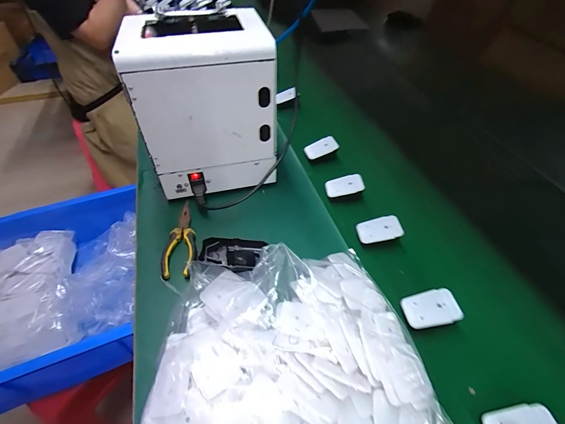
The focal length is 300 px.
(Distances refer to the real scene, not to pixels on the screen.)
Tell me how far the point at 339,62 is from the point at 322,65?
97mm

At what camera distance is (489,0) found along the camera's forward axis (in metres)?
1.229

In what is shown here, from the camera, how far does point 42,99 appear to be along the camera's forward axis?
212.8cm

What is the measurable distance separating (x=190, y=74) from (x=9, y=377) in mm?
558

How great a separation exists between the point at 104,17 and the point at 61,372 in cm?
103.6

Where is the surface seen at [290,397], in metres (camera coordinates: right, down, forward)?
(0.008, 0.193, 0.317)

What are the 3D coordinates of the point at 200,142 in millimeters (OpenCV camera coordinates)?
(-136, -116, 487)

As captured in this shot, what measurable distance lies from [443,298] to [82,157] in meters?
2.039

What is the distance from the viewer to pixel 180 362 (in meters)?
0.340

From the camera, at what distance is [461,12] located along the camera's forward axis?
1337 mm

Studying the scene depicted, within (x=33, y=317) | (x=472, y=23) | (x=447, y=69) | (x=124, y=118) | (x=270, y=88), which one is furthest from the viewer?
(x=447, y=69)

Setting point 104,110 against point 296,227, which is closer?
point 296,227

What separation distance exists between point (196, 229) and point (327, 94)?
54.55 inches

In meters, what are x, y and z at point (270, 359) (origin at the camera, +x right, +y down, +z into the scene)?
(-0.014, 0.169, 0.348)

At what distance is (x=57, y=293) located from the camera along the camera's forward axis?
59.2cm

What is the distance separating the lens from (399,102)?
1700mm

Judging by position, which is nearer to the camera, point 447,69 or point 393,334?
point 393,334

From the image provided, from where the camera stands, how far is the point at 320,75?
63.62 inches

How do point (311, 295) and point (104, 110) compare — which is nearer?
point (311, 295)

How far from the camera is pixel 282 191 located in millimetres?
604

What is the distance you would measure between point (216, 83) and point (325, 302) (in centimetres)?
34.7

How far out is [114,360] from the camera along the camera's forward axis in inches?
23.00

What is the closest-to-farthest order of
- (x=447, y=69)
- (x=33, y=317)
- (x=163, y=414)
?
(x=163, y=414), (x=33, y=317), (x=447, y=69)
